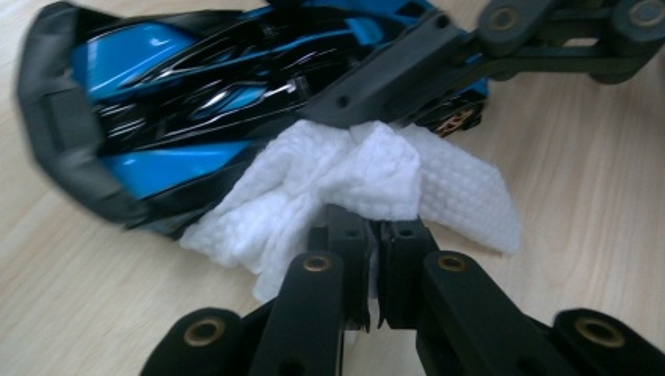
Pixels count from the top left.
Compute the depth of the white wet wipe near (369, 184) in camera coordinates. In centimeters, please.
7.5 centimeters.

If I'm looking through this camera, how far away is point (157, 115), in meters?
0.090 meters.

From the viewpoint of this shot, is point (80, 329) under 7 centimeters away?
No.

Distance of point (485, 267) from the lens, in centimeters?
11.9 centimeters.

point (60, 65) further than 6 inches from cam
No.

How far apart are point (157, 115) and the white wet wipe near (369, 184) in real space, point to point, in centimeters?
6.0 centimeters.

